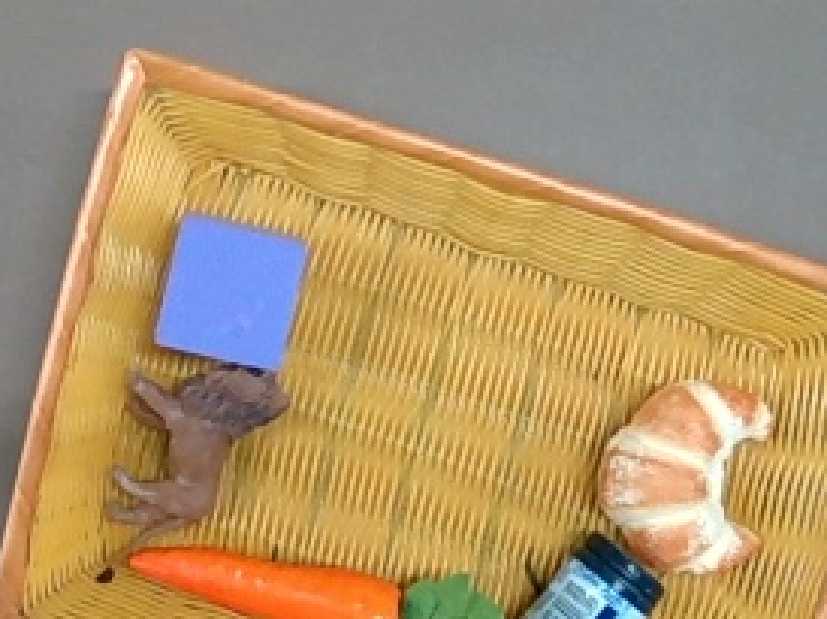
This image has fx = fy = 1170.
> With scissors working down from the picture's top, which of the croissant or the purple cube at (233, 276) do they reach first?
the purple cube
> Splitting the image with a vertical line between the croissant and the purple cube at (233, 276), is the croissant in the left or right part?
right
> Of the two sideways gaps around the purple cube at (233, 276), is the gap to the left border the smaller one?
yes
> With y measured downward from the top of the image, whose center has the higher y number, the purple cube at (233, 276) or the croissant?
the croissant
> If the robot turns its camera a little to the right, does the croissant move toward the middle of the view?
yes
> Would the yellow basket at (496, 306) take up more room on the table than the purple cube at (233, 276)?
yes
